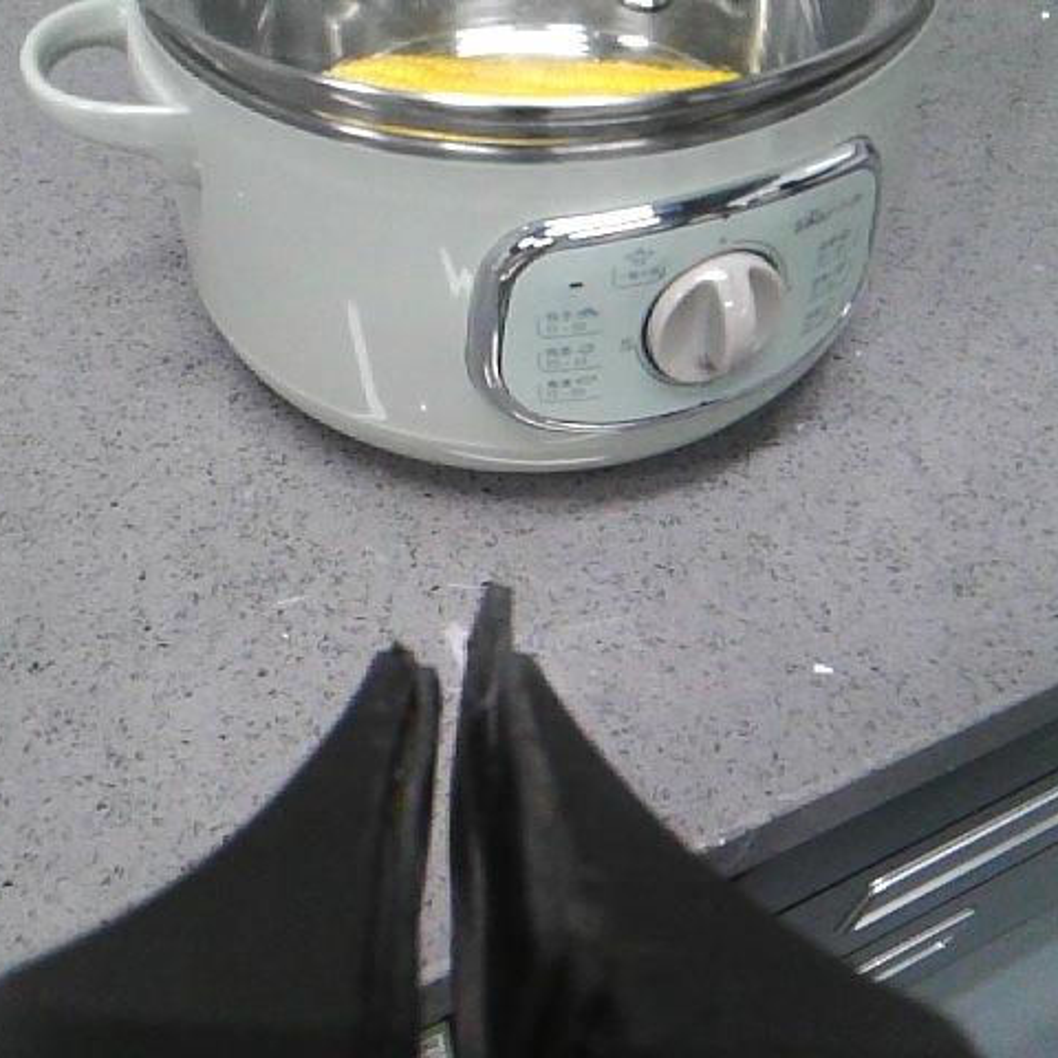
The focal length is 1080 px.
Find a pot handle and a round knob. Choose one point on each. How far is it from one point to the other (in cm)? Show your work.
Pot handle: pixel (150, 131), depth ≈ 29.3 cm
Round knob: pixel (715, 318), depth ≈ 27.8 cm
Offset across the image ≈ 15.8 cm
Depth offset = 29.3 − 27.8 = 1.5 cm
Total distance = √(offset across the image² + depth offset²) = √(15.8² + 1.5²) = 15.9 cm
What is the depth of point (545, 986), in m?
0.071
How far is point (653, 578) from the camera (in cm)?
33.3
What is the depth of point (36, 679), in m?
0.318
